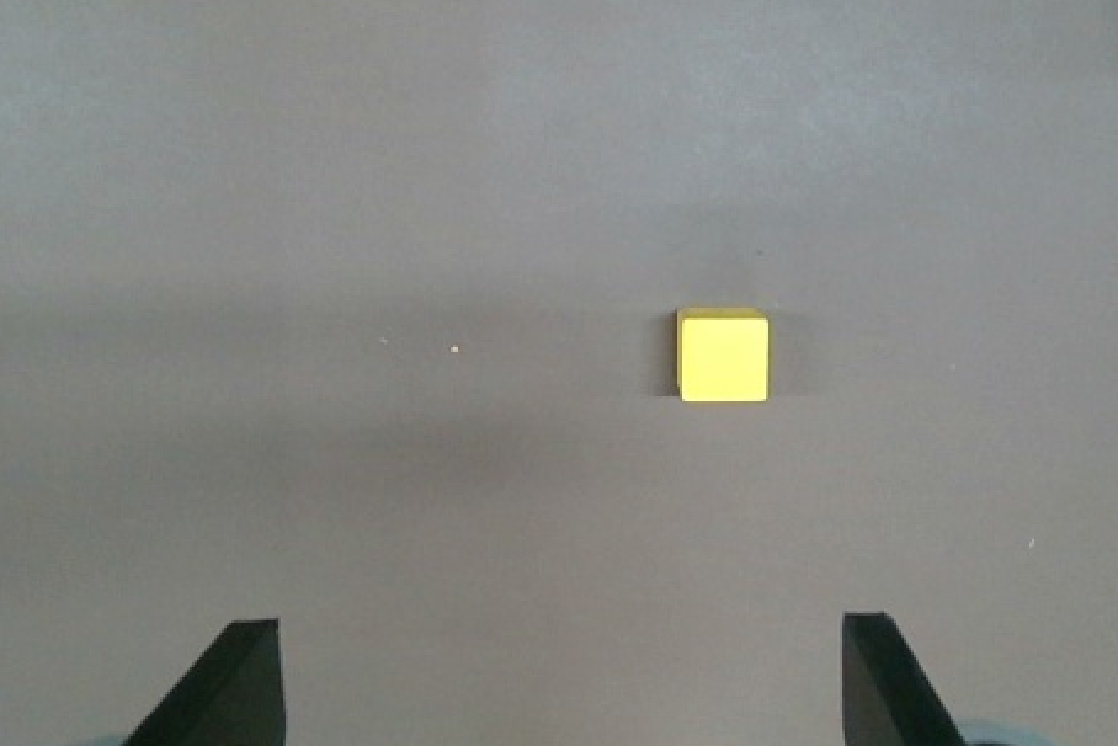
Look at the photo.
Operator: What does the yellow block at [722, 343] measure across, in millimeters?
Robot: 51 mm.
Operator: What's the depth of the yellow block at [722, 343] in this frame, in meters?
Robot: 0.550 m.
